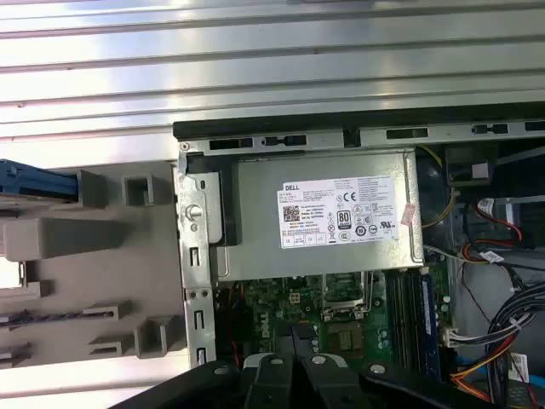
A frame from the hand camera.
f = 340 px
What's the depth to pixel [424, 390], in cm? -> 10 centimeters, roughly.
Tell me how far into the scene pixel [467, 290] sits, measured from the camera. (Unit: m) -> Looks like 0.37 meters.
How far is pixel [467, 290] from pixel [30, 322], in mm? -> Straight line: 470 millimeters.
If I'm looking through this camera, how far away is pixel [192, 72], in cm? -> I'd say 38 centimeters.
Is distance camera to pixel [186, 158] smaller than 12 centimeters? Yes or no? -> no
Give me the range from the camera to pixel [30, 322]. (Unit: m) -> Somewhere near 0.34 meters.
